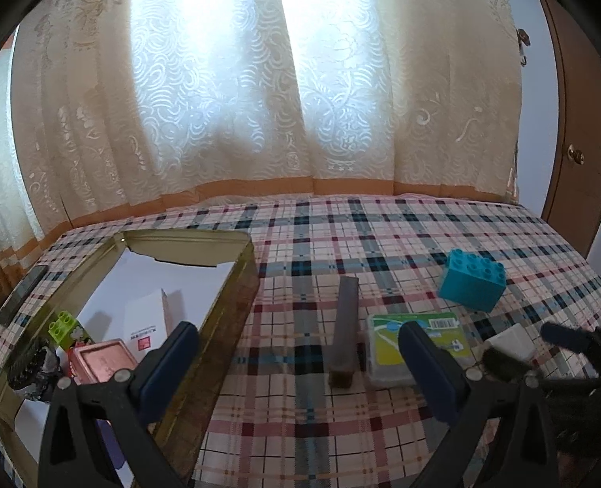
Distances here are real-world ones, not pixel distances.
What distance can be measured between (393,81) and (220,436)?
0.474 metres

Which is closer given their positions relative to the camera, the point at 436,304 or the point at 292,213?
the point at 436,304

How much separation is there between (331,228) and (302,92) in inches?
8.52

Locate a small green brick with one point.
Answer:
(63, 325)

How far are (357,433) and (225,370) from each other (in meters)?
0.101

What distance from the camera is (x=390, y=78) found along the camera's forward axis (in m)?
0.295

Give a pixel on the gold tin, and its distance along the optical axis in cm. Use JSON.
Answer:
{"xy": [233, 300], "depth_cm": 17.1}

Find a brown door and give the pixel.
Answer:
(572,123)

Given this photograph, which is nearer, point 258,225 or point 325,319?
point 325,319

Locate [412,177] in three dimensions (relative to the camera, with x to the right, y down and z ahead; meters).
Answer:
(0.206, -0.124, 0.400)

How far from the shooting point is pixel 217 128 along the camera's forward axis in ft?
1.185

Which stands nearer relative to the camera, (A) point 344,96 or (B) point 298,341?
(B) point 298,341

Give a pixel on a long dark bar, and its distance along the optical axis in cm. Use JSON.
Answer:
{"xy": [346, 328], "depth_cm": 15.6}

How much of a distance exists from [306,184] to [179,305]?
28.9 cm

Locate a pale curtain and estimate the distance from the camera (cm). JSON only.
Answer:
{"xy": [265, 83], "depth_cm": 29.6}

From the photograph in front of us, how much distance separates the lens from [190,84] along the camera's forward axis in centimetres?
31.0

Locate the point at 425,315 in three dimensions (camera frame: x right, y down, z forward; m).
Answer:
(0.094, 0.053, 0.157)

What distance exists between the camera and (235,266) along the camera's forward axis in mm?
175

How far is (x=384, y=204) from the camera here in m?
0.387

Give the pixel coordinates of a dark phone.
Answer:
[23,294]

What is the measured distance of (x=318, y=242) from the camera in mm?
297

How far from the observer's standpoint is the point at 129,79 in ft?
0.816

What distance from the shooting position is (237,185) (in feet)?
1.351
